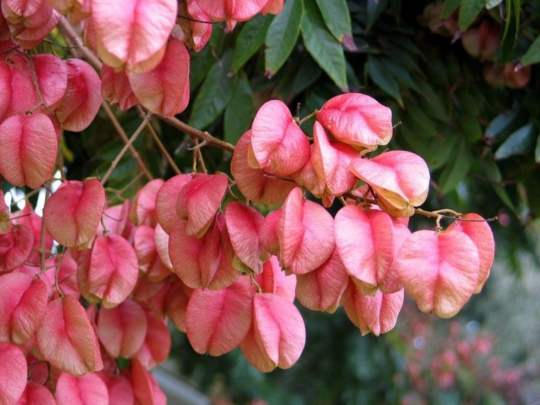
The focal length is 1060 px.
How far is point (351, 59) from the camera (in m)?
0.783
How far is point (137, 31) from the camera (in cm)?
45.0
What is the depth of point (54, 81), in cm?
55.8
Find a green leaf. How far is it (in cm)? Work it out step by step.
Pixel: (213, 94)
Opposite edges: (197, 128), (231, 51)
Apparent size = √((231 − 197)² + (128 − 51)²) = 84 px
True size ≈ 5.8 cm
Distance = focal length × true size / apparent size = 1060 × 5.8 / 84 = 73.2 cm
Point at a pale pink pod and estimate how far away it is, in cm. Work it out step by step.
Pixel: (365, 244)
Opposite edges: (355, 205), (374, 291)
Apparent size = √((374 − 355)² + (291 − 205)²) = 88 px
True size ≈ 4.1 cm
Distance = focal length × true size / apparent size = 1060 × 4.1 / 88 = 49.4 cm
